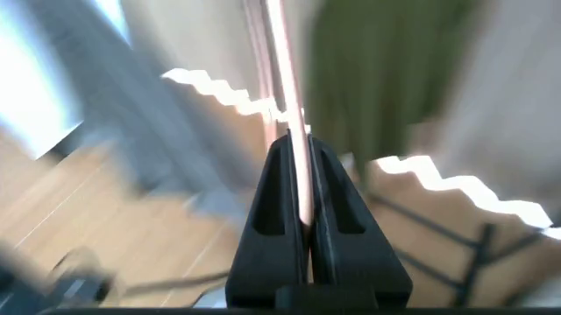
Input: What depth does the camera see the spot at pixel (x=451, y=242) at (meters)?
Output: Its depth is about 0.955 m.
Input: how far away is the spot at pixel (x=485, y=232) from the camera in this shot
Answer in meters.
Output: Roughly 0.949 m.
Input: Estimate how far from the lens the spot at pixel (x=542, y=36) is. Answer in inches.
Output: Its depth is about 22.2 in.
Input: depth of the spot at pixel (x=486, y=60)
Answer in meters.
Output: Looks like 0.653 m.
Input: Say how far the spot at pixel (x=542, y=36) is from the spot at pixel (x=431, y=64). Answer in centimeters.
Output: Somewhere around 27.0 cm.
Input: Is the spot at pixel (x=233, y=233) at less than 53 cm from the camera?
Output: no
